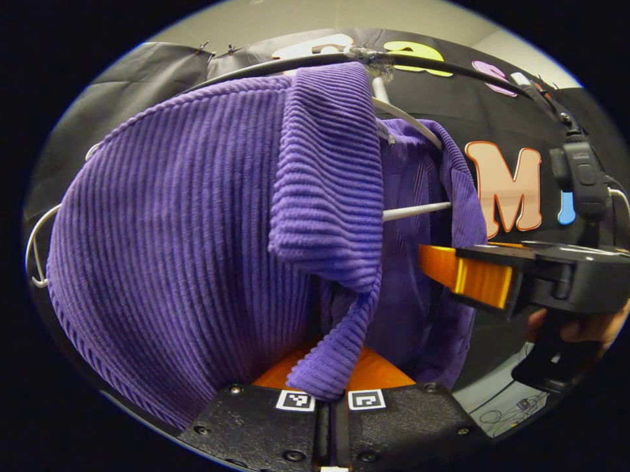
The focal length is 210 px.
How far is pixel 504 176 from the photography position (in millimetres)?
351

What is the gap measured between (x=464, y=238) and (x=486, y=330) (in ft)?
1.910

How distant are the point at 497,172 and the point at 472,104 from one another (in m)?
0.241

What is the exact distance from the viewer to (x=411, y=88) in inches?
14.92

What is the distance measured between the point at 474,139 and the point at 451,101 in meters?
0.142

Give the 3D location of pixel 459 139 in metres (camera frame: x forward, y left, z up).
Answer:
(0.371, -0.346, 0.272)

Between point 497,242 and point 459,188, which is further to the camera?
point 497,242

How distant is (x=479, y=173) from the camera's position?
369mm

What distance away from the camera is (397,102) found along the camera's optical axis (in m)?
0.395

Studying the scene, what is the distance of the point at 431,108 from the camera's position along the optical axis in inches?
14.84

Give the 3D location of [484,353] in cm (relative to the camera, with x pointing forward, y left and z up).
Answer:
(42.6, -56.7, -45.9)

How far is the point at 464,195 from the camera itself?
158 mm

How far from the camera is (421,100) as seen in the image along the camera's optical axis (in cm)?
37.9

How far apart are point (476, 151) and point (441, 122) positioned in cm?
12.0

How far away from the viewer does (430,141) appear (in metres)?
0.170
